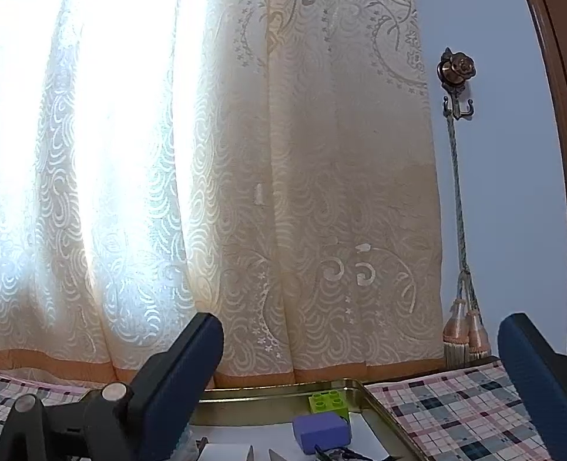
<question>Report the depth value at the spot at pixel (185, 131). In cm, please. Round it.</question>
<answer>It's about 45 centimeters away.</answer>
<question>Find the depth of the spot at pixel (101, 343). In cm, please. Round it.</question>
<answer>43 centimeters from the camera.</answer>
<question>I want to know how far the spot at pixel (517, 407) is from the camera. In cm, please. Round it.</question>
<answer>About 29 centimeters.</answer>
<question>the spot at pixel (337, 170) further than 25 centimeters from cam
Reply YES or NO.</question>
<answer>YES.</answer>
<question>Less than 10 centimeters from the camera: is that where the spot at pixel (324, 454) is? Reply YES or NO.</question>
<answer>NO.</answer>
